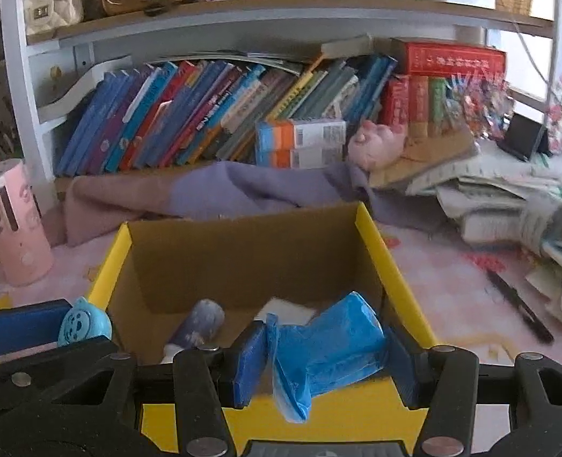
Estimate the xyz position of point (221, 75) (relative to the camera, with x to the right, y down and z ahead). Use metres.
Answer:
(-0.104, -0.256, 0.640)

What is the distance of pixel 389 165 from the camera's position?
2.048ft

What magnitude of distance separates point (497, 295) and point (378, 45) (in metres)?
0.525

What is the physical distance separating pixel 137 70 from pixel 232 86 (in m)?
0.176

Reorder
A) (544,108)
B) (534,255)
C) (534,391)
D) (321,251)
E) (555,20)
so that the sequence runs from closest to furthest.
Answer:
(534,391) < (321,251) < (534,255) < (555,20) < (544,108)

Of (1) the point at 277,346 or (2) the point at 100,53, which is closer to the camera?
(1) the point at 277,346

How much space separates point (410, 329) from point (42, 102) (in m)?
0.724

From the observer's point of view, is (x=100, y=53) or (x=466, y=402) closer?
(x=466, y=402)

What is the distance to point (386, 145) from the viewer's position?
0.608 meters

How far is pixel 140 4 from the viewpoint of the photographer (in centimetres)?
51.7

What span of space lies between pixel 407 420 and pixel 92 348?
0.187 metres

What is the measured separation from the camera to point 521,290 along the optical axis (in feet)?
1.344

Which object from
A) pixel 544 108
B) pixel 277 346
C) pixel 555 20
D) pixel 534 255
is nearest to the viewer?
pixel 277 346

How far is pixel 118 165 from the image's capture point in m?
0.704

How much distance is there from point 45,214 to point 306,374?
62.9 centimetres

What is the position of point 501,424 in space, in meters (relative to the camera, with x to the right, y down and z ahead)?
(0.179, 0.163, 0.266)

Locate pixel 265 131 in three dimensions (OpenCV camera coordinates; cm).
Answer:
(-2.5, -15.2, 61.9)

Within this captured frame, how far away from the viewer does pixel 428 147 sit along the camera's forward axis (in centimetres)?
61.5

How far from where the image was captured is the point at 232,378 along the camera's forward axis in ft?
0.304

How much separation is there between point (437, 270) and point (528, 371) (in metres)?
0.413

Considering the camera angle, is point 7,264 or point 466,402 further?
point 7,264

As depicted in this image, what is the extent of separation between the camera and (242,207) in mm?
593

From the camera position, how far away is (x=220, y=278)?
0.402m
